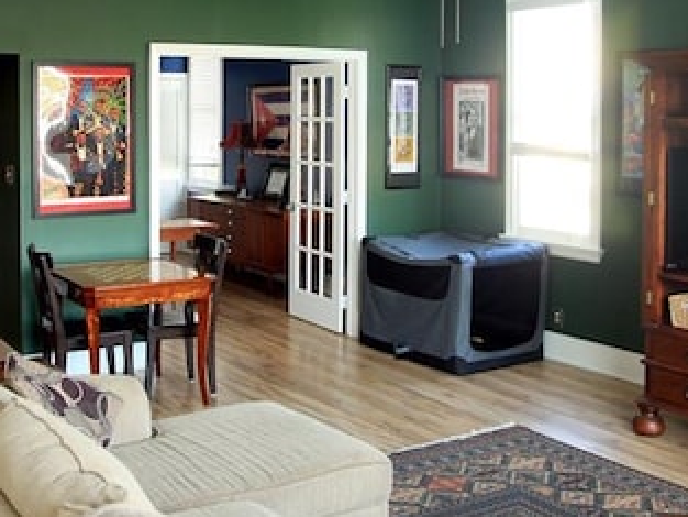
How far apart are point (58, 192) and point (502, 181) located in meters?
3.01

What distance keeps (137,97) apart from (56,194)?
0.78 meters

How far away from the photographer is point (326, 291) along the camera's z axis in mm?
7510

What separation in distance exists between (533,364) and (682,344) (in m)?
1.68

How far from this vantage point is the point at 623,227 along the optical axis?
246 inches

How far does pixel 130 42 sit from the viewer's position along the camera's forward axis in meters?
6.04

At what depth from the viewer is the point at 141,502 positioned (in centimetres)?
220

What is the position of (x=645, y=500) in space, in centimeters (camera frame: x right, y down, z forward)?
(123, 99, 435)

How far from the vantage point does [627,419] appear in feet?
18.0

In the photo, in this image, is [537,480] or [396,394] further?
[396,394]

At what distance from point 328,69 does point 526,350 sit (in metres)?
2.37

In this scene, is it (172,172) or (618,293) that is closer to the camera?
(618,293)

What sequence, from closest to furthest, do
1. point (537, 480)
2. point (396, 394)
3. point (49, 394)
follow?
point (49, 394) → point (537, 480) → point (396, 394)

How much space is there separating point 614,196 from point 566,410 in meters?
1.43

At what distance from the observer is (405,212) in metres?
7.45

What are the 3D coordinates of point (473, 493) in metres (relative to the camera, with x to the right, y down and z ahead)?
(0.54, 0.98, 4.37)

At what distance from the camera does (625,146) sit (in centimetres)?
617

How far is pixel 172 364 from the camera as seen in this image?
6.47 meters

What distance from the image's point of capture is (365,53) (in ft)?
23.3

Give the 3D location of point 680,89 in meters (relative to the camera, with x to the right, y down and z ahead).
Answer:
(1.70, -0.86, 5.20)

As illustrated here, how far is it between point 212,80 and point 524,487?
22.9 feet

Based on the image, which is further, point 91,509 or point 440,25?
point 440,25

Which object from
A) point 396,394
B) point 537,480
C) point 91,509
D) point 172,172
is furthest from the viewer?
point 172,172
